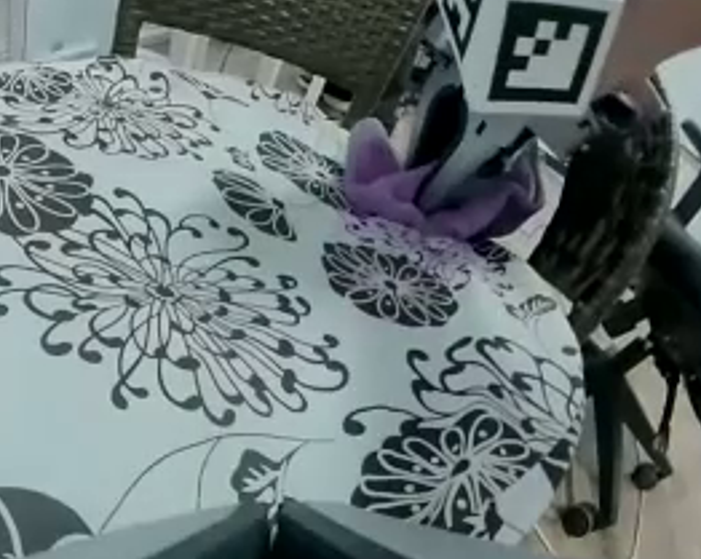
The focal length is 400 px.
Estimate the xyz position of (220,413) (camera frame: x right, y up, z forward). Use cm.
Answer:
(-3.8, -4.1, 11.4)

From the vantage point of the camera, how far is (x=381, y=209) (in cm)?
30.9

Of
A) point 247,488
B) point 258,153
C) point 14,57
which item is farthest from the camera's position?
point 14,57

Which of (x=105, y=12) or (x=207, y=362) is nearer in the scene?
(x=207, y=362)

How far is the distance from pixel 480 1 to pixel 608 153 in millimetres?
157

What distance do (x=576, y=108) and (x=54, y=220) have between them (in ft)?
0.84

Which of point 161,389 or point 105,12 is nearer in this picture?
point 161,389

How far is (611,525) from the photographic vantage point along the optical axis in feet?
2.16

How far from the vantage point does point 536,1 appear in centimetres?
15.6

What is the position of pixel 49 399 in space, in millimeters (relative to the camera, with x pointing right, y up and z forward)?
(-79, -32, 86)

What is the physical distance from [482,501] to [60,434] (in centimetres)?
12.8

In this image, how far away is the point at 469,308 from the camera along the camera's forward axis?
0.20 metres

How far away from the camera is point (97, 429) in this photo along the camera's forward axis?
0.09m

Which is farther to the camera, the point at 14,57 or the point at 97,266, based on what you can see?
the point at 14,57

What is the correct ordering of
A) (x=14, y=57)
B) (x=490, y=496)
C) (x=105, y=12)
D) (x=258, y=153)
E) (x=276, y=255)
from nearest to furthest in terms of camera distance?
(x=490, y=496)
(x=276, y=255)
(x=258, y=153)
(x=14, y=57)
(x=105, y=12)

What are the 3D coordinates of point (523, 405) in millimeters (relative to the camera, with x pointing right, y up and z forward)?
(70, -49, 156)

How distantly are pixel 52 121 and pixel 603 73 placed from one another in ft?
1.02

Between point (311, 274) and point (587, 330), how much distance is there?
17.7 cm

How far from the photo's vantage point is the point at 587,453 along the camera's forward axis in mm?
849

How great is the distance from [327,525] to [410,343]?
0.319 ft

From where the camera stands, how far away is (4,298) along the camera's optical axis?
99mm

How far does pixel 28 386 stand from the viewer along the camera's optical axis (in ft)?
0.28

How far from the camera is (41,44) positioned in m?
0.84
